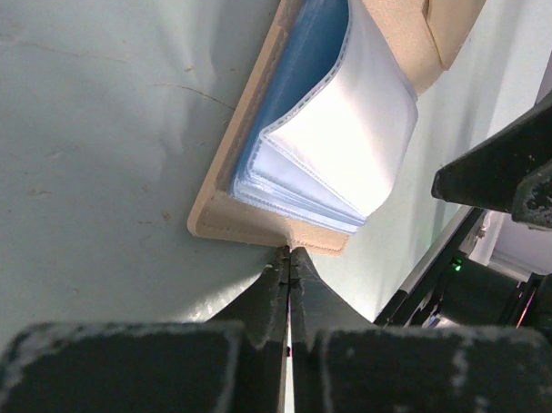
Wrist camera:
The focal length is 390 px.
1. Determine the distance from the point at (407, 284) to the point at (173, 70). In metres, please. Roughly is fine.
0.28 m
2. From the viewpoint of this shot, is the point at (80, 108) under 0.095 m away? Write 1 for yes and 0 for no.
1
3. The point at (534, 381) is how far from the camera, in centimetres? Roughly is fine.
3 cm
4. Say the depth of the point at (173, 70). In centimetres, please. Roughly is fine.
9 cm
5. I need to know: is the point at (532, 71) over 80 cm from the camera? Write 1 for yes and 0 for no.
0
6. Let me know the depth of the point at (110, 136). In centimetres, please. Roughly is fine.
8 cm
